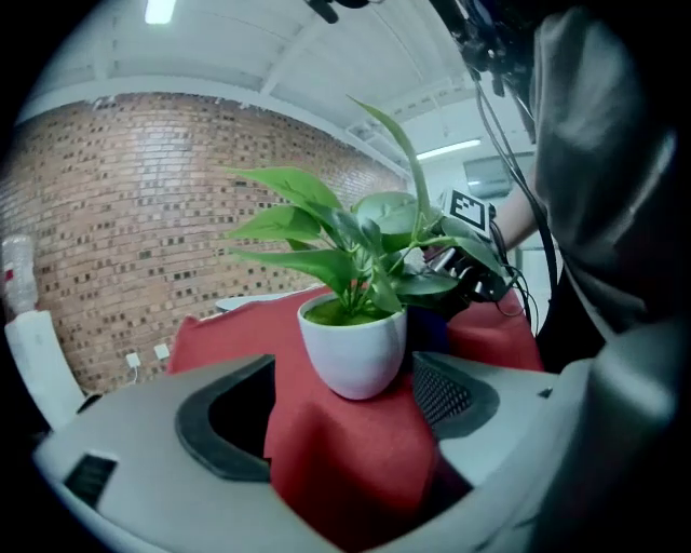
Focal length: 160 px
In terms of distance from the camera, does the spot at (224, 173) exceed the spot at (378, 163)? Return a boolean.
False
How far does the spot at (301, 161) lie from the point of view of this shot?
Its depth is about 1.70 m.
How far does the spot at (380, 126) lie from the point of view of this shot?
About 2.16 m.
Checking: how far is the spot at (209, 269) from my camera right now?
That's 1.09 m.
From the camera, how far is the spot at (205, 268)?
I'd estimate 1.06 m.
